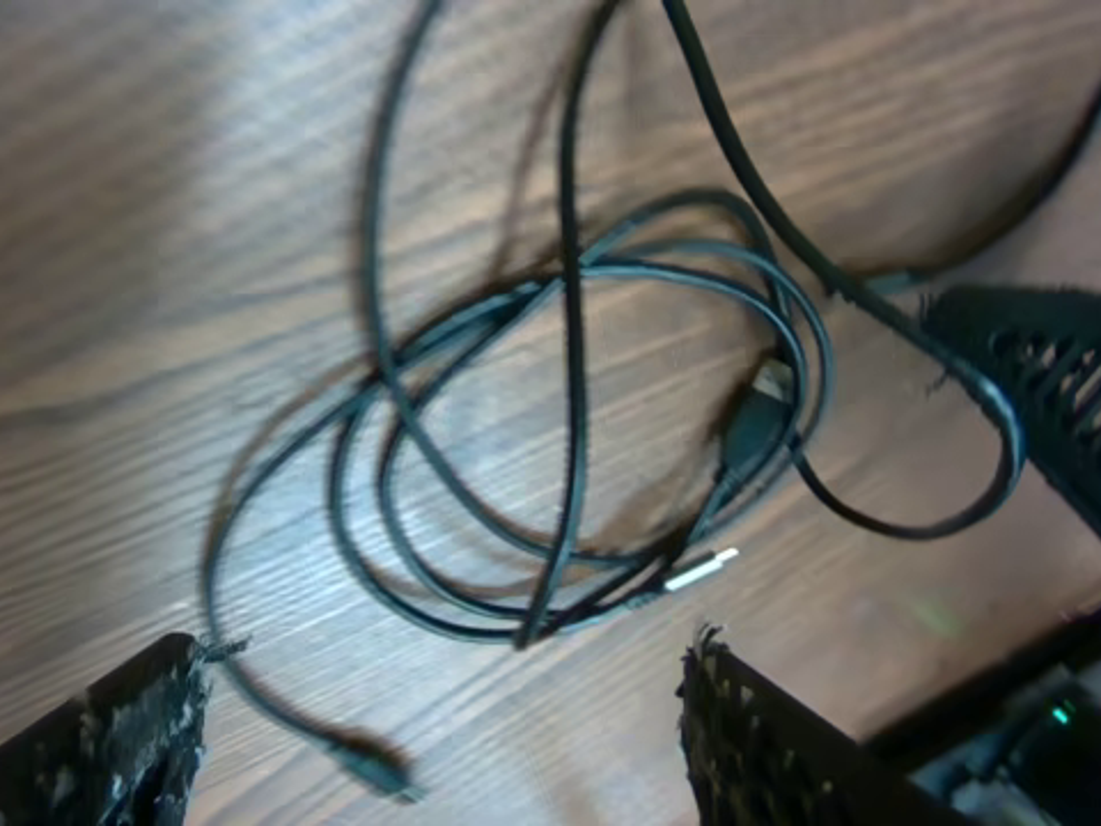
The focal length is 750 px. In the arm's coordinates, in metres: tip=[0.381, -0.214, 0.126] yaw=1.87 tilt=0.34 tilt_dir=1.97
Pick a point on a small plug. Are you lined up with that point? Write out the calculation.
Small plug: pixel (377, 767)
Where the gripper would land: (297, 351)
Gap right in the picture: about 0.018 m
Gap up in the picture: about -0.173 m
Picture right, in the arm's axes = (cos(yaw), sin(yaw)) = (cos(1.87), sin(1.87)) = (-0.295, 0.956)
Picture up, in the arm's axes = (-sin(yaw), cos(yaw)) = (-0.956, -0.295)
Move = gap right * picture right + gap up * picture up = 0.018 * (-0.295, 0.956) + (-0.173) * (-0.956, -0.295) = (0.160, 0.068) m
Target = tip + move = (0.381, -0.214) + (0.160, 0.068) = (0.541, -0.146) m
Distance to move = sqrt(0.160^2 + 0.068^2) = 0.174 m
Lined up (within 0.02 m)? 0.174 >= 0.02, so no
